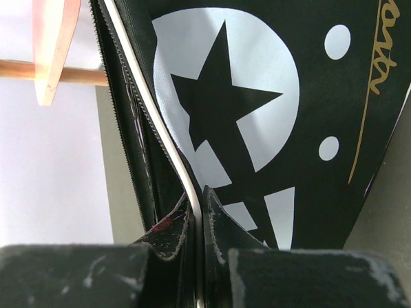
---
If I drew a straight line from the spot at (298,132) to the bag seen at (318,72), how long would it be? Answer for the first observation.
Approx. 4.1 cm
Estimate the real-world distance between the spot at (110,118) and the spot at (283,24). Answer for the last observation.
Approx. 69.4 cm
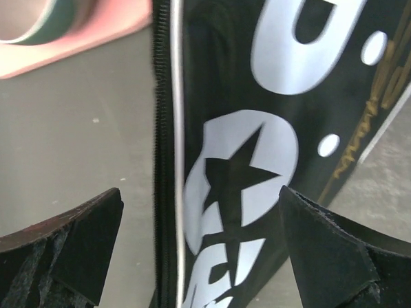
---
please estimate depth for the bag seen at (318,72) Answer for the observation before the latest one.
Approx. 17.4 cm
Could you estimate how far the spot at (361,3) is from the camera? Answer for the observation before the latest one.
Approx. 16.9 cm
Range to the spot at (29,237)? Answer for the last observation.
Approx. 8.0 cm
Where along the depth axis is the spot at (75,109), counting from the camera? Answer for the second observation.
Approx. 38.2 cm
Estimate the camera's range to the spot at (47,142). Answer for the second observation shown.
Approx. 41.1 cm
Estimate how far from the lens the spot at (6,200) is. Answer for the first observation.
Approx. 74.6 cm
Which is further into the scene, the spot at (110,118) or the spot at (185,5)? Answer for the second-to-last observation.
The spot at (110,118)
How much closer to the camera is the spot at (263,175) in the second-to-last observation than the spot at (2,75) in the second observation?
21.5 cm
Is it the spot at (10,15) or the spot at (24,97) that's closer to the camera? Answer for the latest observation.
The spot at (10,15)
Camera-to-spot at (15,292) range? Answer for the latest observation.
Approx. 6.5 cm
